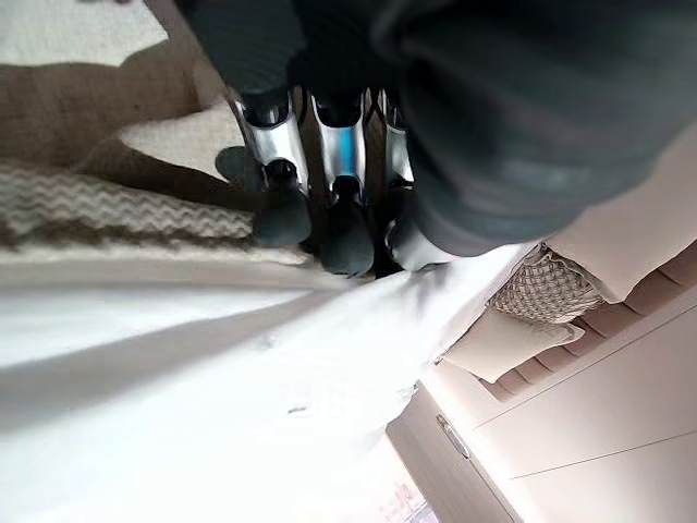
Looking through the camera, the spot at pixel (646, 101) is about 6.5 cm away.
The spot at pixel (552, 57) lies at a distance from the spot at pixel (597, 125) of about 1.8 cm.
In this image, the depth of the spot at pixel (633, 111) is roughly 6.7 cm.
Weighing the spot at pixel (161, 374) against the spot at pixel (552, 57) for camera distance, the nearer is the spot at pixel (552, 57).
The distance from the camera to the spot at pixel (597, 125) is 6.9 cm.
The estimated distance from the spot at pixel (490, 35) to the spot at pixel (161, 374) is 14.8 cm.
From the viewpoint of this photo, the spot at pixel (490, 35) is 6.3 cm away.
The spot at pixel (504, 118) is at a depth of 7.2 cm.
